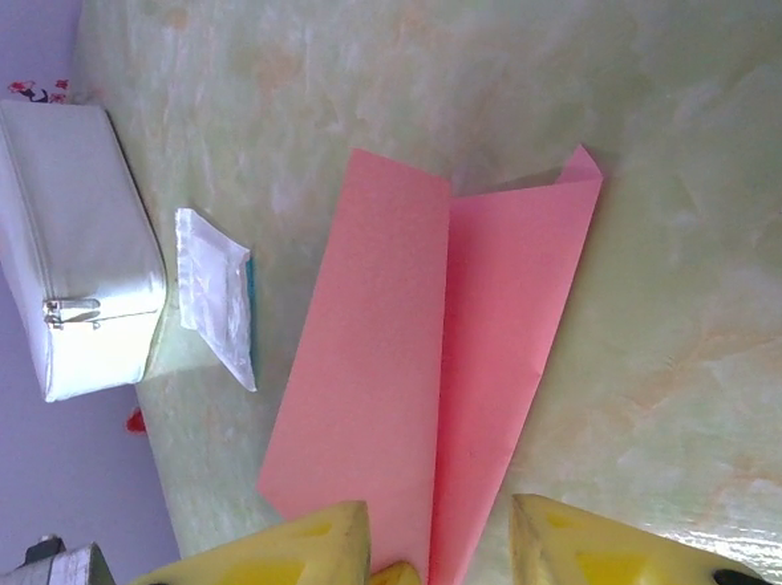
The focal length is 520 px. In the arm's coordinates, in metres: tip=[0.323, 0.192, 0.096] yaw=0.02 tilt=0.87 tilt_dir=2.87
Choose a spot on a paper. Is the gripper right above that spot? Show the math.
Paper: at (420, 259)
Where the gripper would land: (656, 402)
Error right in the image ~ -0.058 m
Error up in the image ~ 0.040 m
Image right, in the arm's axes = (cos(yaw), sin(yaw)) = (cos(0.02), sin(0.02)) = (1.000, 0.020)
Image up, in the arm's axes = (-sin(yaw), cos(yaw)) = (-0.020, 1.000)
Move = error right * image right + error up * image up = -0.058 * (1.000, 0.020) + 0.040 * (-0.020, 1.000) = (-0.059, 0.039) m
Target = tip + move = (0.323, 0.192) + (-0.059, 0.039) = (0.264, 0.231) m
Length of the move = sqrt((-0.059)**2 + 0.039**2) = 0.071 m
Lined up (within 0.02 m)? 0.071 >= 0.02, so no
